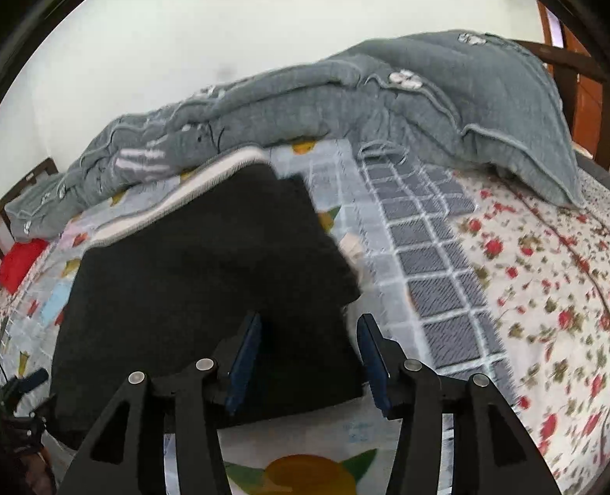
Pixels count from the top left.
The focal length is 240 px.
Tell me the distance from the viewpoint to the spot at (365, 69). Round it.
35 cm
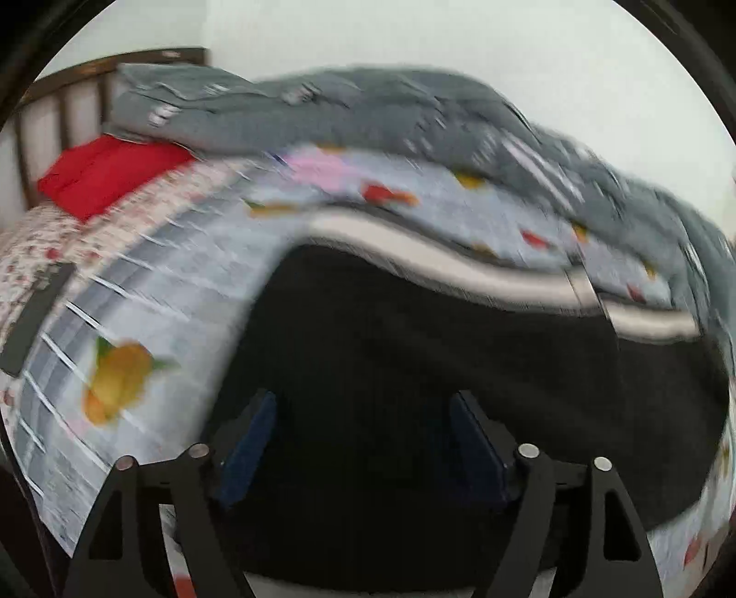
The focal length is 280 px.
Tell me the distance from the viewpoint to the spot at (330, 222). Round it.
21 cm
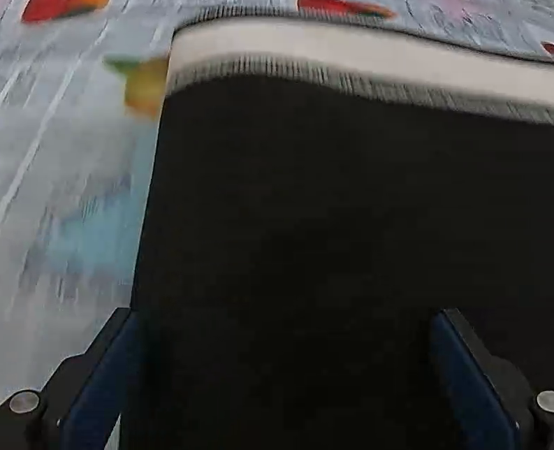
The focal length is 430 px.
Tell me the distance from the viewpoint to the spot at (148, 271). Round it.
13 cm
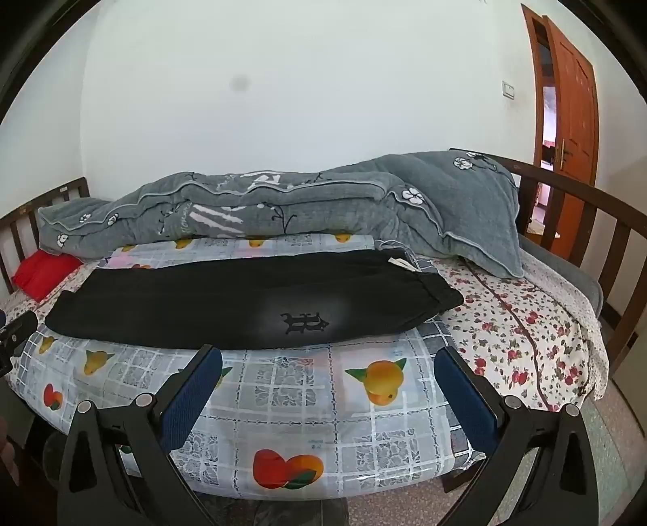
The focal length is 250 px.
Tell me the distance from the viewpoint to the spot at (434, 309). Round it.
37 cm
